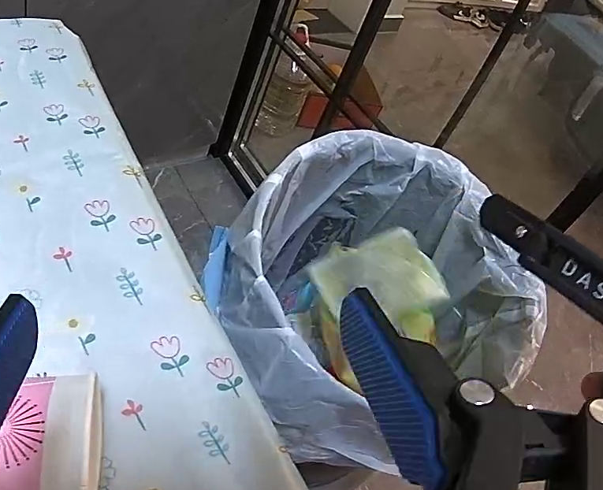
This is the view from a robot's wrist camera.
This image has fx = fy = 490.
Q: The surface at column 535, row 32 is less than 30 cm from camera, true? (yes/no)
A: no
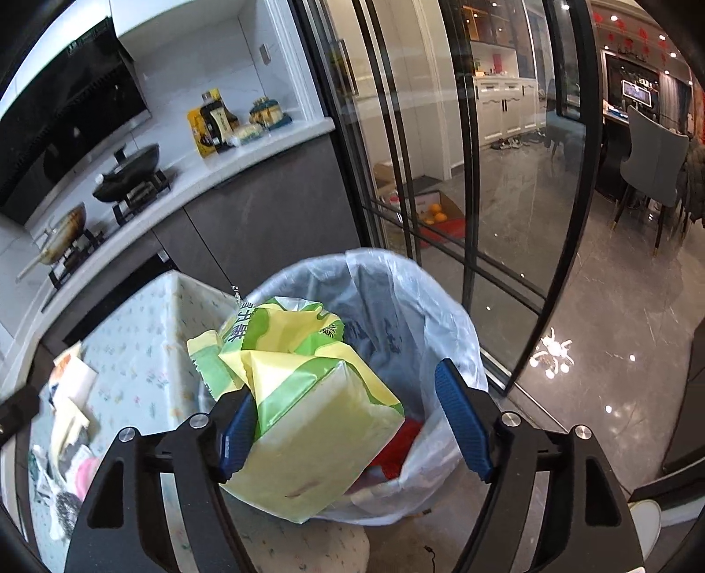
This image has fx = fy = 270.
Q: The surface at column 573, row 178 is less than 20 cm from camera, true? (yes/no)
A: no
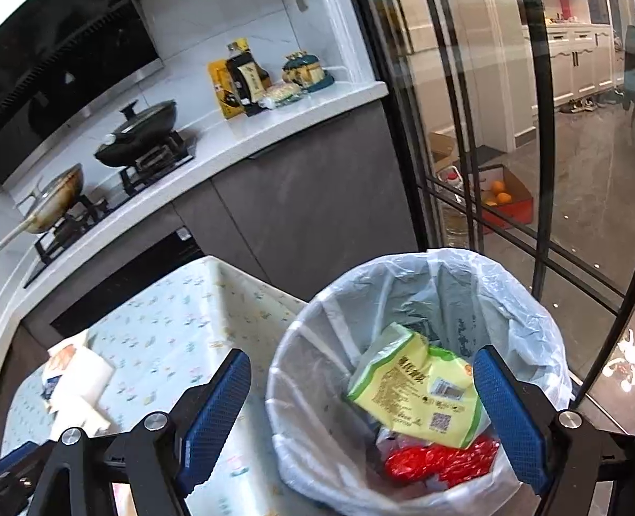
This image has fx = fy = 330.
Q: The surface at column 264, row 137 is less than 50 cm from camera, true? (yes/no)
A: no
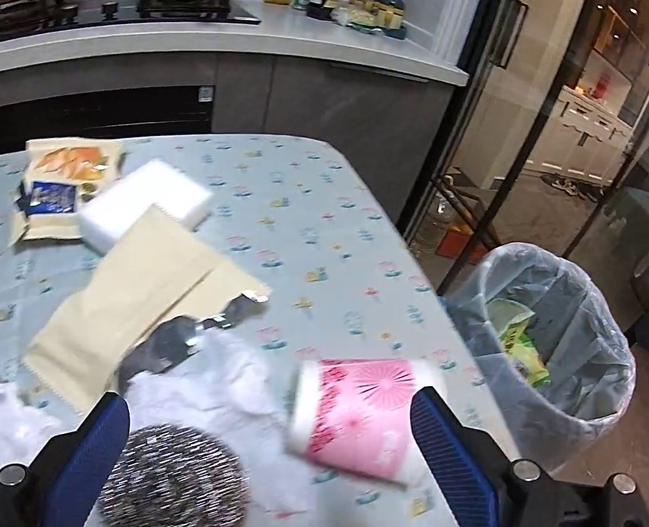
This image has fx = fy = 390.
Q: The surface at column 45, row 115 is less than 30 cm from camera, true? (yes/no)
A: no
